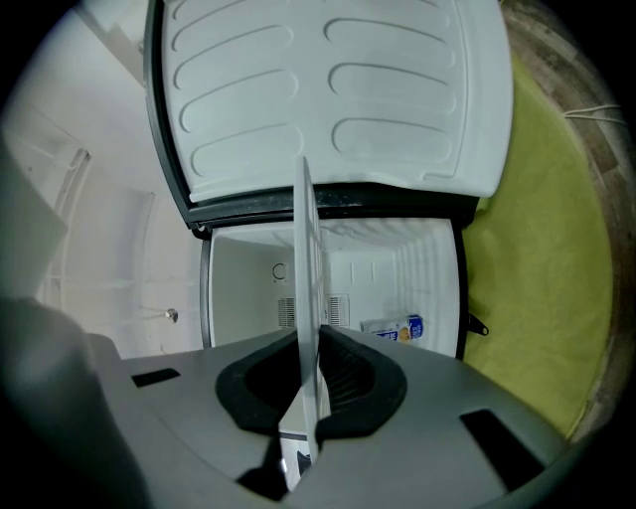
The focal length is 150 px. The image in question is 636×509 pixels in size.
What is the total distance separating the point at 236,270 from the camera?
0.285 metres

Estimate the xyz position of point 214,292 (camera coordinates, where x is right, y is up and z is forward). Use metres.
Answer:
(-0.176, -0.072, 0.225)

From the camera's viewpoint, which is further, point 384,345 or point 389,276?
point 389,276

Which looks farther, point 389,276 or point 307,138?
point 389,276

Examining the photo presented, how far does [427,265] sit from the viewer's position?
0.845 ft

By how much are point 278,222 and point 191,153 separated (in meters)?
0.155

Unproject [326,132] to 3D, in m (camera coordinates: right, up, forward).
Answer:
(0.011, 0.122, 0.130)

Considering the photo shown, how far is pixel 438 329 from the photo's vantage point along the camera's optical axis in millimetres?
214

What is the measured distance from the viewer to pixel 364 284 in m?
0.401

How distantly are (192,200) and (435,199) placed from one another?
32.9 cm

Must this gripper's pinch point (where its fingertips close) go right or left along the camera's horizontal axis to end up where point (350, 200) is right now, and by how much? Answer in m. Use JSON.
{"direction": "right", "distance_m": 0.046}

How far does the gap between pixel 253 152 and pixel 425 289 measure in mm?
368

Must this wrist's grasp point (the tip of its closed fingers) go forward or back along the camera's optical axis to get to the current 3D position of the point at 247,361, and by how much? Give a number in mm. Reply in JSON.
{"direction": "back", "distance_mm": 51}

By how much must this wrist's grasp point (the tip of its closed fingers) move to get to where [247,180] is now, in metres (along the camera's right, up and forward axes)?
(-0.074, 0.137, 0.052)

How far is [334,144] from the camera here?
13.7 cm

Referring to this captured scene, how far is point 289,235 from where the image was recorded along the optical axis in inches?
10.18

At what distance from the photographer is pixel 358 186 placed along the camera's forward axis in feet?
0.524

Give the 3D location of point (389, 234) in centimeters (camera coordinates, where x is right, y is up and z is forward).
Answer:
(14.2, 3.4, 27.4)

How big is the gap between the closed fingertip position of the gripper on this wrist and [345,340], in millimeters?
36

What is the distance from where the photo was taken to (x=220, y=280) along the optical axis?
0.792 feet

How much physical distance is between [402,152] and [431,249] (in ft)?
0.647

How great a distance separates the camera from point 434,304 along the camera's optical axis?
0.232 m

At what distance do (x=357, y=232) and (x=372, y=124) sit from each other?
170 millimetres

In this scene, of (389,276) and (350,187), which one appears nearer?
(350,187)

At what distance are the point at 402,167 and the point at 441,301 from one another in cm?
23.6

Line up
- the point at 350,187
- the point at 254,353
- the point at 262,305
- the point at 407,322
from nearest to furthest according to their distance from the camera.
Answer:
the point at 254,353 → the point at 350,187 → the point at 407,322 → the point at 262,305

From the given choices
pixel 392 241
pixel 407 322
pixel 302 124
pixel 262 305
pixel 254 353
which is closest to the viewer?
pixel 254 353
